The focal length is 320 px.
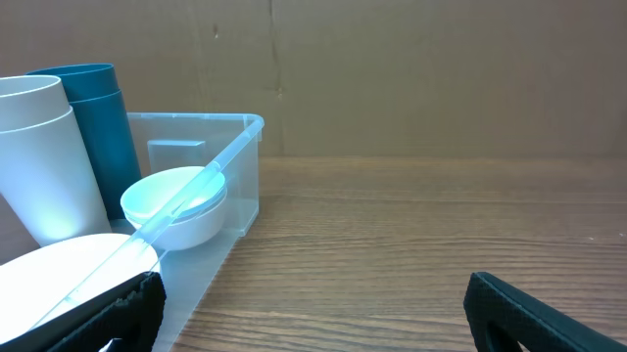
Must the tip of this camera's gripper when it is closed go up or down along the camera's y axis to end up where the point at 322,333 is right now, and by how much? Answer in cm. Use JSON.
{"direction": "down", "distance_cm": 10.6}

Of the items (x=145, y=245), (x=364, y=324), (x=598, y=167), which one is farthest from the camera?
(x=598, y=167)

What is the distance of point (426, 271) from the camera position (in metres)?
0.341

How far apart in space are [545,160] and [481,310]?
2.035 ft

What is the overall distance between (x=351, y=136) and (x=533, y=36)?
1.094 feet

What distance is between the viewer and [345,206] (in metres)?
0.462

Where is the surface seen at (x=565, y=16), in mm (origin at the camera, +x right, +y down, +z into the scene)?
(395, -246, 487)

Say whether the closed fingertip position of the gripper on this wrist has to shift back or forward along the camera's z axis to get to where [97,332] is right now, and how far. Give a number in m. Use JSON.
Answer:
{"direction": "back", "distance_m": 0.027}

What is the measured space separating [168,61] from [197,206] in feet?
1.422

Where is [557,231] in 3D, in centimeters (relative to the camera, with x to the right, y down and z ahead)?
(30.8, 7.1, 39.2)

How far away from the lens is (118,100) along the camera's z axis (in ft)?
1.300

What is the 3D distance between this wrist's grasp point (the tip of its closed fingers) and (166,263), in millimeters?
177

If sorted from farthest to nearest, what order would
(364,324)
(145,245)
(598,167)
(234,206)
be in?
(598,167) > (234,206) > (364,324) > (145,245)

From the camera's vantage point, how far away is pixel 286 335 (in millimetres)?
279

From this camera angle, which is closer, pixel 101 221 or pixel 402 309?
pixel 402 309

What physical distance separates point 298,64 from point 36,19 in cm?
47.9

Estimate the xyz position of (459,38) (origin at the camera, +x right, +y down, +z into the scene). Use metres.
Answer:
(0.245, -0.224, 0.517)

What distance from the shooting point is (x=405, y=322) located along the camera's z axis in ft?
0.940

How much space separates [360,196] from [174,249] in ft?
1.005

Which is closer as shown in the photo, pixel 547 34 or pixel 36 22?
pixel 547 34

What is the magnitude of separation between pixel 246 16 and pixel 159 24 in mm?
158

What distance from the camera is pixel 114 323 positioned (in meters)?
0.073

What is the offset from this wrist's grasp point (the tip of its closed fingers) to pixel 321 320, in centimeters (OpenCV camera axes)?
(1.0, 10.0, 19.7)

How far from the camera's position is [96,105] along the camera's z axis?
36.9 centimetres

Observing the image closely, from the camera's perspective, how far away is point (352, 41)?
0.536 m

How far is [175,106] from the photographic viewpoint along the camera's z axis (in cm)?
61.9

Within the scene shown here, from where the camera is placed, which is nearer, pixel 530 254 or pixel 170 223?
pixel 170 223
